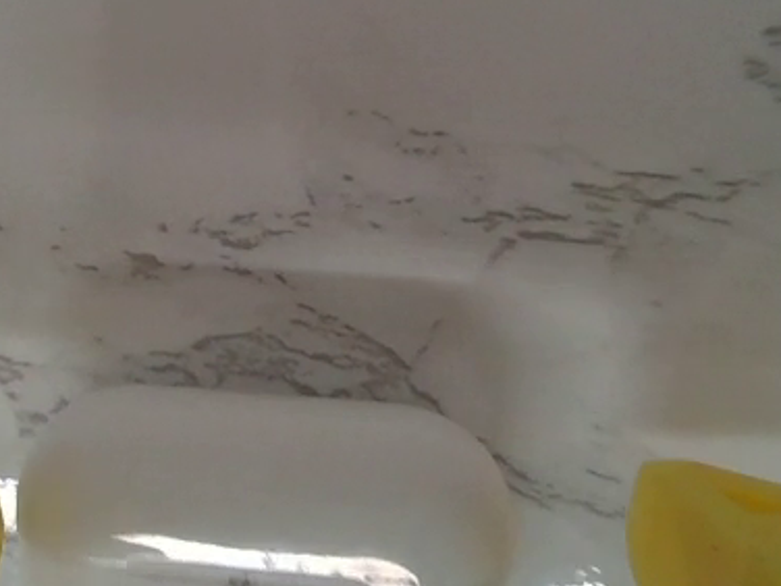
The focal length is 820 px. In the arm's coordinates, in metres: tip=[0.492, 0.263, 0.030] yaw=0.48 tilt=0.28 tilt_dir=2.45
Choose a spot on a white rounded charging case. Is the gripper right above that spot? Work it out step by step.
White rounded charging case: pixel (271, 520)
Spot straight below the gripper: (313, 492)
Error right in the image: about -0.005 m
Error up in the image: about -0.002 m
Image right, in the arm's axes = (cos(yaw), sin(yaw)) = (cos(0.48), sin(0.48)) = (0.887, 0.462)
Image up, in the arm's axes = (-sin(yaw), cos(yaw)) = (-0.462, 0.887)
Move = error right * image right + error up * image up = -0.005 * (0.887, 0.462) + (-0.002) * (-0.462, 0.887) = (-0.004, -0.004) m
New position = tip + move = (0.492, 0.263) + (-0.004, -0.004) = (0.488, 0.259) m
Distance to move = sqrt((-0.004)^2 + (-0.004)^2) = 0.006 m
Lined up (within 0.02 m)? 0.006 < 0.02, so yes
